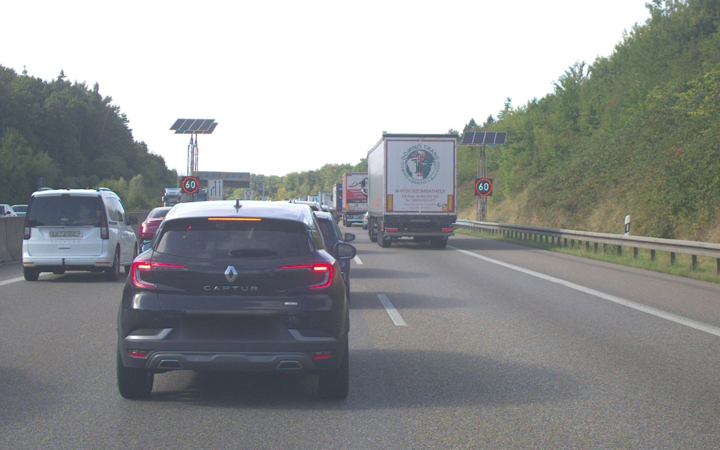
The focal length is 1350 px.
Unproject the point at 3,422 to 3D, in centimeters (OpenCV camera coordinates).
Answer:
(-246, 135, 927)

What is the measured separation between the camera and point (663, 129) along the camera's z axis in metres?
62.4

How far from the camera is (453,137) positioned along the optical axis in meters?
46.3

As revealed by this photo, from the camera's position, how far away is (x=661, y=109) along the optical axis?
250 feet

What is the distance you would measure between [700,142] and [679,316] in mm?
37031

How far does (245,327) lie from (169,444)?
1.37 meters

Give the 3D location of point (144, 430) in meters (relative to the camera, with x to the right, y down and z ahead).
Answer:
(-1.48, 1.40, 9.25)

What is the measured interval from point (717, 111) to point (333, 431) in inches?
1999

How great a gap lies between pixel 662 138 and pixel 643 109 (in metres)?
15.4

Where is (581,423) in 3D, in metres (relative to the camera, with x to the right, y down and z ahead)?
(1.59, 1.41, 9.65)

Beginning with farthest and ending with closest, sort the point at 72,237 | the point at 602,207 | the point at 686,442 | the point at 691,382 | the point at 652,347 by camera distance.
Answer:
the point at 602,207 → the point at 72,237 → the point at 652,347 → the point at 691,382 → the point at 686,442

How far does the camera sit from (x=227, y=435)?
8990 mm

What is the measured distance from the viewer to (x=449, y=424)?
9.47m

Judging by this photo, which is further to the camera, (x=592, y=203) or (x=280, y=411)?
(x=592, y=203)

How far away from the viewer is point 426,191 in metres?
46.3

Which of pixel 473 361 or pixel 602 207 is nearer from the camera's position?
pixel 473 361

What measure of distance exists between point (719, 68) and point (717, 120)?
12604mm

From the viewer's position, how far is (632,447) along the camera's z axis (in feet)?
28.6

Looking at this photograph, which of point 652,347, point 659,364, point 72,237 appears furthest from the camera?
point 72,237

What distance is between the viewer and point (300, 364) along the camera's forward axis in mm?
9753

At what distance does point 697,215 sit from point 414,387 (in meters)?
35.3

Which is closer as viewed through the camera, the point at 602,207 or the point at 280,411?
the point at 280,411

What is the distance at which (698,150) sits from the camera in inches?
1934
